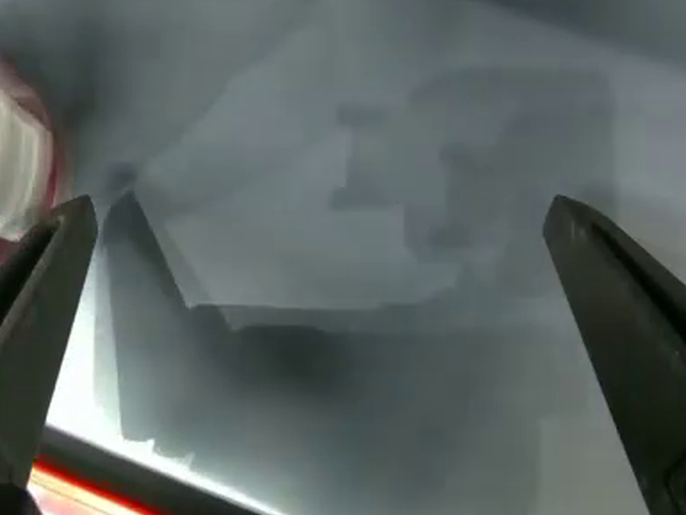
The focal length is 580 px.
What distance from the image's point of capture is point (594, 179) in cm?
15.4

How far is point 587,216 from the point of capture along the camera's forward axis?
4.76 inches

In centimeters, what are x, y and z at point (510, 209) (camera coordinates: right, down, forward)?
(4.0, -1.2, 15.0)

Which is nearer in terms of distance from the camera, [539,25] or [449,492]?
[449,492]

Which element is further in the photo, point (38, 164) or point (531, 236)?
point (531, 236)

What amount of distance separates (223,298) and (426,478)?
61 millimetres

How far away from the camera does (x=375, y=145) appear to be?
0.489ft

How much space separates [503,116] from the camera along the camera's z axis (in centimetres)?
15.4

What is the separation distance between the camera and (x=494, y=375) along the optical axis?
0.14m

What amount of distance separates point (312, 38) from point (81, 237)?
7.9 cm

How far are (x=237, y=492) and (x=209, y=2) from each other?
12.2cm

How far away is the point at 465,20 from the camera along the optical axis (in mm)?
158

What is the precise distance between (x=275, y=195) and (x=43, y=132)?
5.6 centimetres

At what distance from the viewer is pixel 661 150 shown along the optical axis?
0.16 m

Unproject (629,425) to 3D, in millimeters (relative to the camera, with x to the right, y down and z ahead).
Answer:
(45, 27, 101)

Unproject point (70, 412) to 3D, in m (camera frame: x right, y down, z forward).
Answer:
(-0.064, 0.036, 0.132)

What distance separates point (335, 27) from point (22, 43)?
0.272 ft

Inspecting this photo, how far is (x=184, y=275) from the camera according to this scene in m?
0.14

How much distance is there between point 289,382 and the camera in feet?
0.45

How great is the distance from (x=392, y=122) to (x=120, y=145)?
6.9 cm
